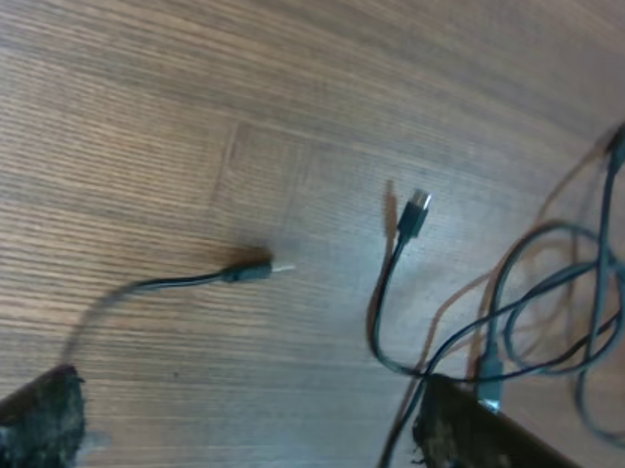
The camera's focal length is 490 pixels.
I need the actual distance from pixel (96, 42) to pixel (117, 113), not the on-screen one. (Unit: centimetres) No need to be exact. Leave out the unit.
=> 3
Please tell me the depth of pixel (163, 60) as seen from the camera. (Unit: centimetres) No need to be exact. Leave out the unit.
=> 18
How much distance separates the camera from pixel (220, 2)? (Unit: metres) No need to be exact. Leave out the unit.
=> 0.19
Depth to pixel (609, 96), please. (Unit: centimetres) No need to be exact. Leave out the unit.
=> 31
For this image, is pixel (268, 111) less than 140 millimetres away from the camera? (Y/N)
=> N
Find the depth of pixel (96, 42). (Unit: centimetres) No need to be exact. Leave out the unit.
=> 17
